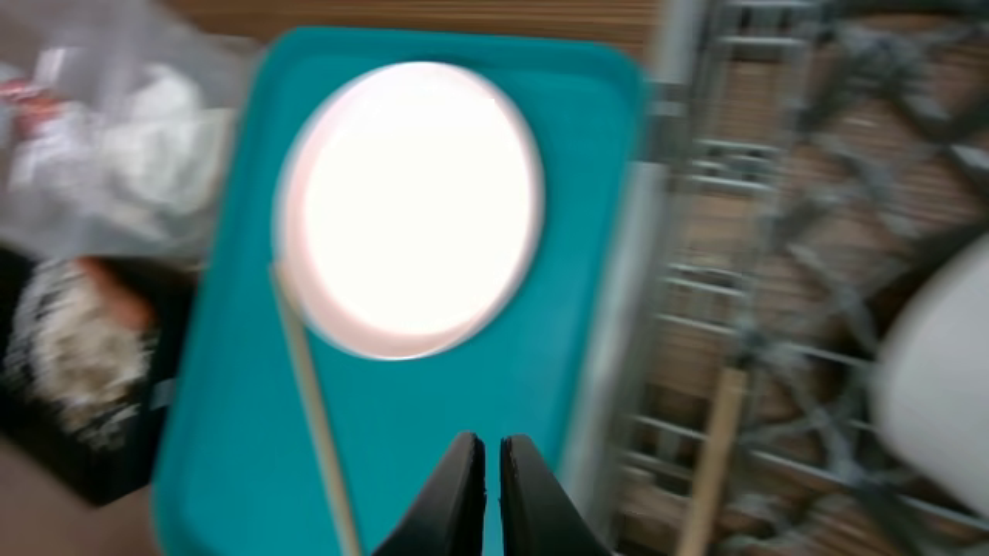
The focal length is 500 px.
Quick sanity check: is the dish rack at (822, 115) closer than 40 centimetres to the end effector tips? Format: JSON -> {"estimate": true}
sideways offset the chopstick at (289, 311) vs gripper
[centimetres] Format: JSON Positive means right. -> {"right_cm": -14.6}
How much reach is still needed along the approach axis to get level with the chopstick at (289, 311) in centimetres? Format: JSON -> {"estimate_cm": 24.5}
Give the straight-line distance between the teal tray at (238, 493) and the tool tip. [centimetres] Format: JSON -> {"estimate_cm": 35.8}
